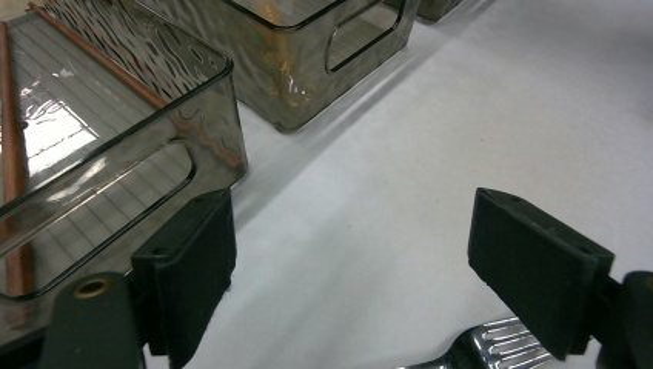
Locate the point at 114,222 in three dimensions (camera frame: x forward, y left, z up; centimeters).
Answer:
(17.9, 11.4, -2.0)

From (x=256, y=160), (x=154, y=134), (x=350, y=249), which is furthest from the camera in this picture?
(x=256, y=160)

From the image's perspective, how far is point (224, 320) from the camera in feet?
0.515

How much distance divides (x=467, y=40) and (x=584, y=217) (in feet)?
0.599

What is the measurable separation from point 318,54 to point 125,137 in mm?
113

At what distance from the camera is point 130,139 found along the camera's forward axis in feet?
0.394

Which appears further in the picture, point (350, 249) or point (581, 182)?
point (581, 182)

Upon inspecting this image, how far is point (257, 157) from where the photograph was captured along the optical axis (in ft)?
0.695

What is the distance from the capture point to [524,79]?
27.6 cm

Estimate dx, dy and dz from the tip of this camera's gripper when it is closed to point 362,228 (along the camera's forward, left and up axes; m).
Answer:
(0.075, -0.011, -0.017)

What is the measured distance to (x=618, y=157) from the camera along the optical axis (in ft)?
0.763

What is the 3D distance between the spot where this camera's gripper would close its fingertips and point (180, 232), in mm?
58

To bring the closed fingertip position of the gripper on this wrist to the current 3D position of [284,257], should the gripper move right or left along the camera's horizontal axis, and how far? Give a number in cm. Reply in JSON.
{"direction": "left", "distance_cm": 3.2}

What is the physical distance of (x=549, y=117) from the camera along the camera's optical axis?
25.1cm

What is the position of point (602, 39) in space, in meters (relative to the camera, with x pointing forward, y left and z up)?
(0.318, -0.265, 0.140)

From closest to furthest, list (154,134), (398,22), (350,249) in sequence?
(154,134) → (350,249) → (398,22)

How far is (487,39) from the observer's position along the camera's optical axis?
0.998ft

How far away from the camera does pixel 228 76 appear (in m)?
0.142

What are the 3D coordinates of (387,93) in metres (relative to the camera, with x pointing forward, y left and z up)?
(0.254, -0.046, 0.070)

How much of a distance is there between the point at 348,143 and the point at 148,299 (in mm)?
174

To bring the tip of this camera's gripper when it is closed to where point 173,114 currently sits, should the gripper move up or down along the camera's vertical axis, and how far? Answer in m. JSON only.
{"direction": "up", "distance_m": 0.035}

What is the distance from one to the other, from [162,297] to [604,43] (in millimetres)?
416

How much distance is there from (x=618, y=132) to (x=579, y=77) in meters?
0.063

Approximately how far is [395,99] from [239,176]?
13.0 centimetres

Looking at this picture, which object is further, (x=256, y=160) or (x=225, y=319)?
(x=256, y=160)

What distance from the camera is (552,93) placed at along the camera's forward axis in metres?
0.268
